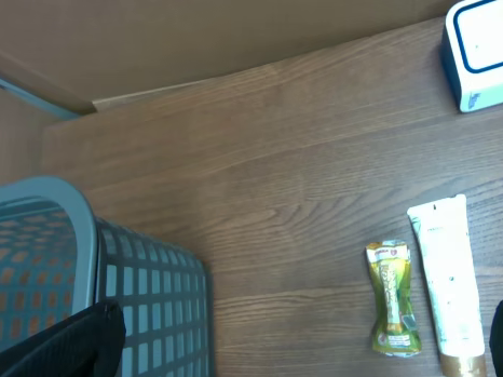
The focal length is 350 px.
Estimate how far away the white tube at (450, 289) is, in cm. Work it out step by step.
Actual span ≈ 5.4 cm
Edge pixels: (430, 292), (476, 286)
Span in pixels = √((476 − 430)² + (292 − 286)²) = 46 px
Distance = focal length × actual span / span in pixels = 350 × 5.4 / 46 = 41.1 cm
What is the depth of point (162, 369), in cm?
36.2
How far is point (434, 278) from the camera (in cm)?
42.2
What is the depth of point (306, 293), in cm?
49.5
